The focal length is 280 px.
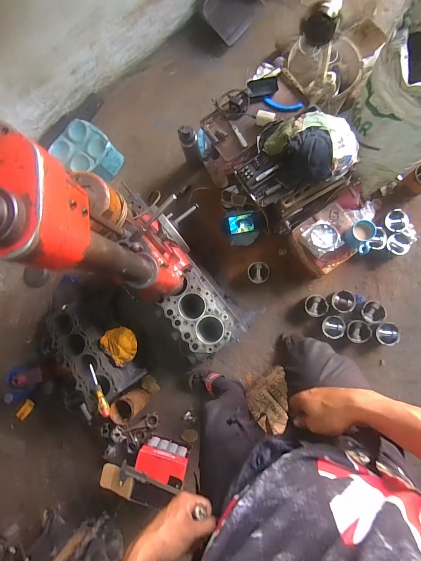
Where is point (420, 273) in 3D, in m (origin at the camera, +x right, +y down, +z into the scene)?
(0.927, -0.032, 1.237)

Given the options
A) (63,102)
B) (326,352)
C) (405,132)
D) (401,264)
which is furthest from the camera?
(63,102)

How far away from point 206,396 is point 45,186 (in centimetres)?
117.3

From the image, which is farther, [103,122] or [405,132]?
[103,122]

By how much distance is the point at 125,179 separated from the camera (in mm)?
1421

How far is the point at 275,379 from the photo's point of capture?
1.121 metres

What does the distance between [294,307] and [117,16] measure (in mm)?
1504

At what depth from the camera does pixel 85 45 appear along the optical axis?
124.5 centimetres

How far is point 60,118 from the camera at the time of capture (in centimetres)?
145.0

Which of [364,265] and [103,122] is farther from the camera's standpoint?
[103,122]

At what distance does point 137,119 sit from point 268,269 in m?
1.016

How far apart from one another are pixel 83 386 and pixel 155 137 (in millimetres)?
1200

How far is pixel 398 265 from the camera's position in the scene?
123.2 centimetres

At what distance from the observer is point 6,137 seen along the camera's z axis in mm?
298

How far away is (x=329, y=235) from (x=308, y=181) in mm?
231

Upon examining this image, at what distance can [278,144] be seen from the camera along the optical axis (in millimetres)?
906

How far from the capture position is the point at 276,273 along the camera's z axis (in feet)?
4.264

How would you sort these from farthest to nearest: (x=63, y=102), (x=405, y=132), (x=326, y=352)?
(x=63, y=102)
(x=405, y=132)
(x=326, y=352)

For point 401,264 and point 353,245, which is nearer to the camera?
point 353,245

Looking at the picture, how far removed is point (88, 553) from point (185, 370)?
0.734 meters

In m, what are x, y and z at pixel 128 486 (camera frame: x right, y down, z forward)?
(-0.326, 0.818, 1.113)

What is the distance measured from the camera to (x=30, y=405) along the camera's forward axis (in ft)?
4.502

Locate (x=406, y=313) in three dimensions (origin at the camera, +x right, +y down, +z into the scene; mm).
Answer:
(860, 147, 1229)
